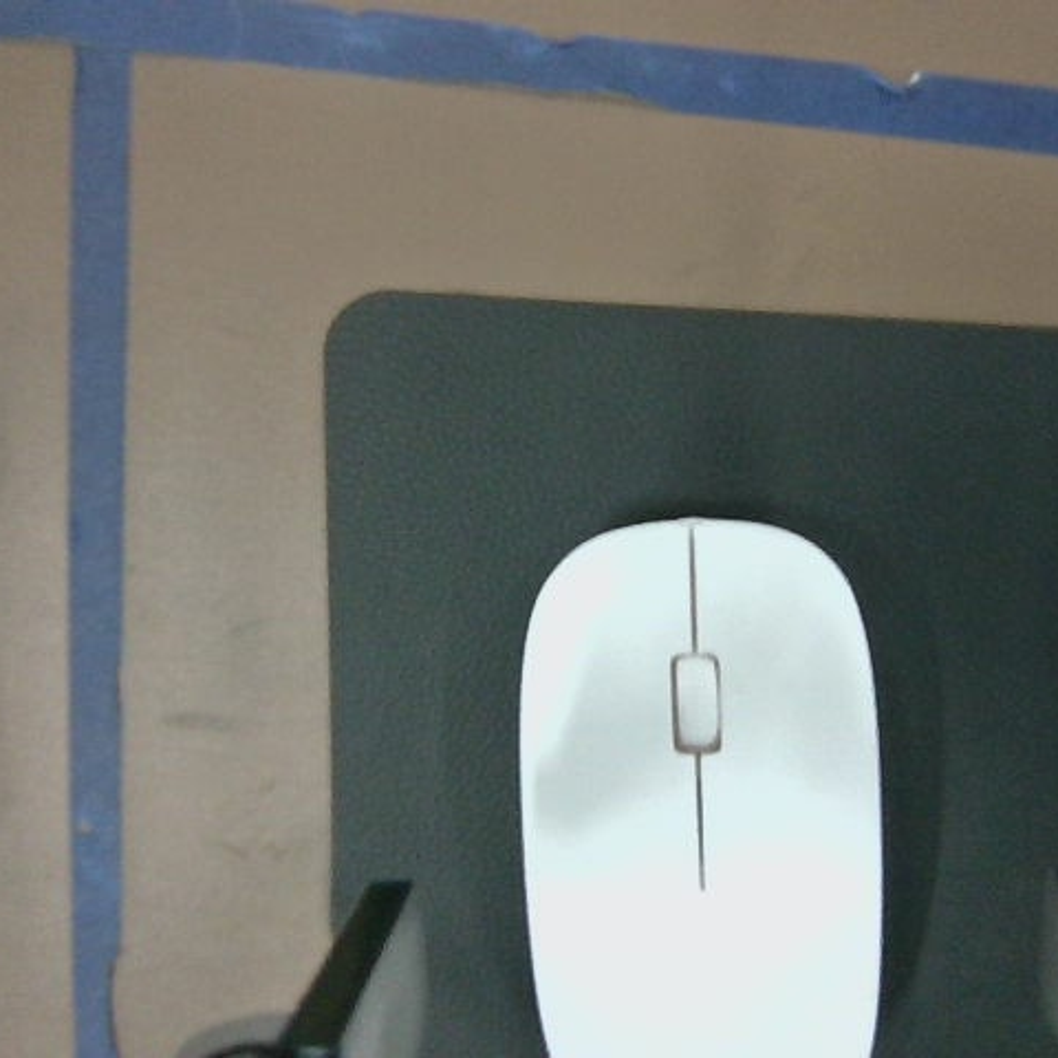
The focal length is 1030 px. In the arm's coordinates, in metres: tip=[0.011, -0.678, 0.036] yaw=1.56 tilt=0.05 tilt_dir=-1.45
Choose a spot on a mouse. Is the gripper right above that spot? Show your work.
Mouse: pixel (702, 774)
Going straight down, the gripper lands at: (725, 886)
Error right in the picture ~ -0.003 m
Error up in the picture ~ 0.019 m
Picture right, in the arm's axes = (cos(yaw), sin(yaw)) = (cos(1.56), sin(1.56)) = (0.011, 1.000)
Picture up, in the arm's axes = (-sin(yaw), cos(yaw)) = (-1.000, 0.011)
Move = error right * picture right + error up * picture up = -0.003 * (0.011, 1.000) + 0.019 * (-1.000, 0.011) = (-0.019, -0.003) m
Goal = tip + move = (0.011, -0.678) + (-0.019, -0.003) = (-0.008, -0.681) m
Length of the move = sqrt((-0.019)**2 + (-0.003)**2) = 0.019 m
Lined up (within 0.02 m)? 0.019 < 0.02, so yes
